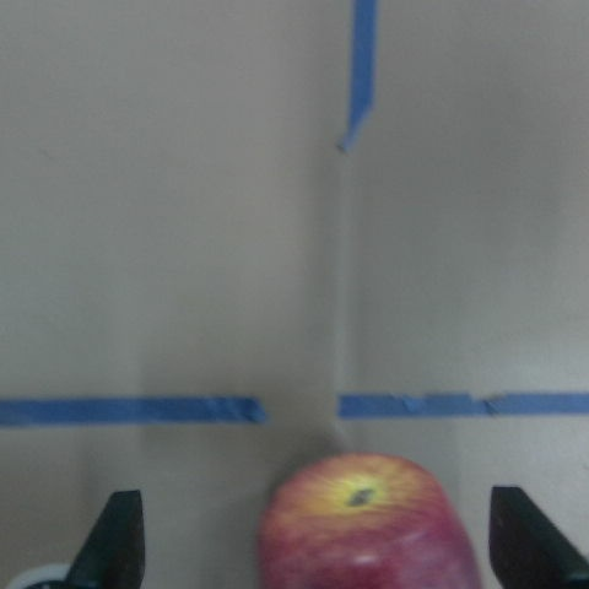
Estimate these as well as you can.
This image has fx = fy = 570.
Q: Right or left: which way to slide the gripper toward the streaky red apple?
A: right
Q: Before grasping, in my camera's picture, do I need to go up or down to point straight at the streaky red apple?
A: down
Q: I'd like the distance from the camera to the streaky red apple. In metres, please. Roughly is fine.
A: 0.18
